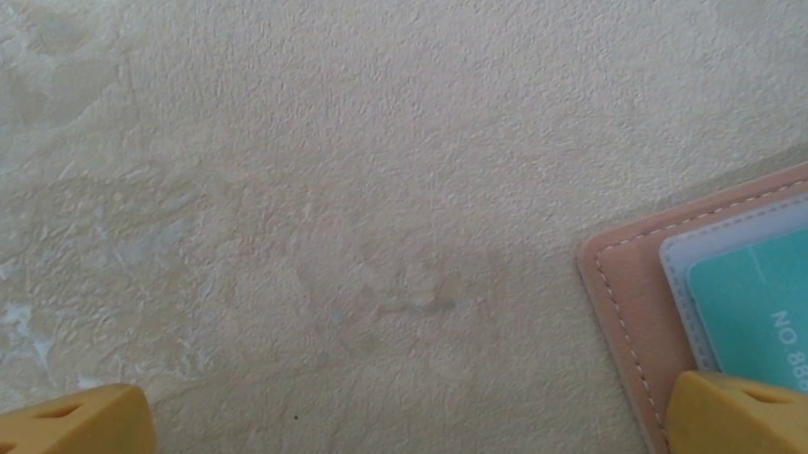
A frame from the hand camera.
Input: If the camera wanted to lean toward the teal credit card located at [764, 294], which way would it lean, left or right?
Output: right
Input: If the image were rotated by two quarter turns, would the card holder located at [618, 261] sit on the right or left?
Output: left
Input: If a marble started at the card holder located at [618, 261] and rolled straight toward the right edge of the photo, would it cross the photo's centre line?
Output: no
